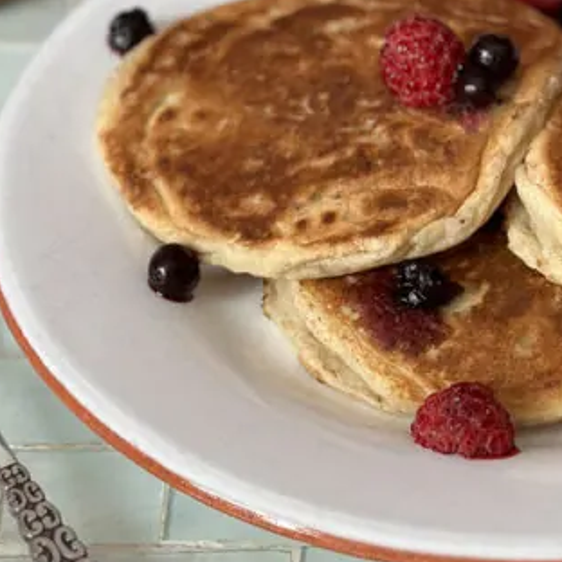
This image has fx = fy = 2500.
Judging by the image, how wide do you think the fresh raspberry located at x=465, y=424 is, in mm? 21 mm
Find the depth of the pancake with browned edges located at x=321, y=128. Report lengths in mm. 587 mm
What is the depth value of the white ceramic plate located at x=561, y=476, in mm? 534 mm
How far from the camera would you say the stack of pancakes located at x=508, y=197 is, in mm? 584 mm
